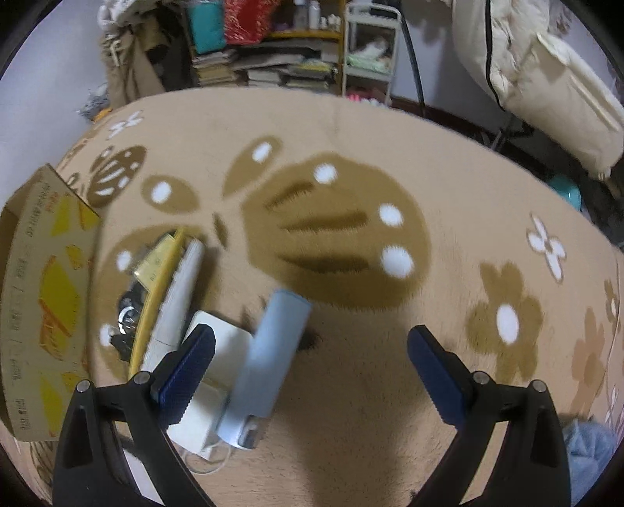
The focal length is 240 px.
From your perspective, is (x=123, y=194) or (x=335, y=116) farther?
(x=335, y=116)

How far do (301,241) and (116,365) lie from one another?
0.656ft

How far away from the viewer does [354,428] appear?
5.10 inches

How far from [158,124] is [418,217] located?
0.39m

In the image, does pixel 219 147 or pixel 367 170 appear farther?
pixel 219 147

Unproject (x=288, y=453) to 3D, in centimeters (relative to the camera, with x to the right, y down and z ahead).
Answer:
(-1.5, 13.1, 12.3)

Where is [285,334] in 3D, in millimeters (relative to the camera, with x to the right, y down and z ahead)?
(-15, 46, 141)

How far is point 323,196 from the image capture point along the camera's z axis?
0.679 ft

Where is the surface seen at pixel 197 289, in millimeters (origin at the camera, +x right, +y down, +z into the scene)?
(-90, 24, 177)

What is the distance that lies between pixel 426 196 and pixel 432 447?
220 mm

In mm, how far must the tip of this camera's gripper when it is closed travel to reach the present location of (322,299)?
42

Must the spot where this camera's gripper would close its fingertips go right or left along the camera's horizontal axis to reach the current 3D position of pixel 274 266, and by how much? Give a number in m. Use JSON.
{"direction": "left", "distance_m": 0.029}

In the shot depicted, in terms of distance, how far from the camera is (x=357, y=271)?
0.18 metres

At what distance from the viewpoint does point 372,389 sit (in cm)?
14.1

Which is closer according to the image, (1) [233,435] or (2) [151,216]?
(1) [233,435]

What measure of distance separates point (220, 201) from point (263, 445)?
0.21 meters

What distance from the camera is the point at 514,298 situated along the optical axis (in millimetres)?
162

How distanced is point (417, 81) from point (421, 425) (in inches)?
50.35

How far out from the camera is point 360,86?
2.802 ft

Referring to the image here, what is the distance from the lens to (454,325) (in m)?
0.16

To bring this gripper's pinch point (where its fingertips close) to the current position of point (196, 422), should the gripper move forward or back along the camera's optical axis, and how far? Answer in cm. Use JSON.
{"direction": "back", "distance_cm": 2.4}

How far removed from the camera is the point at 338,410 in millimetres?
137

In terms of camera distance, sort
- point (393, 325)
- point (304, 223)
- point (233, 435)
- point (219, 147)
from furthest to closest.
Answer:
1. point (219, 147)
2. point (304, 223)
3. point (393, 325)
4. point (233, 435)

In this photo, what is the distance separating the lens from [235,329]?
0.499ft

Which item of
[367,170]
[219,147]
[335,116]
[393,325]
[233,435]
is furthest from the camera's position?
[335,116]

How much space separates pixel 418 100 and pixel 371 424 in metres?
1.31

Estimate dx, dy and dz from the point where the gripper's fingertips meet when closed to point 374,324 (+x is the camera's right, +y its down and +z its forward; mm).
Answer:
(43, 9, 32)
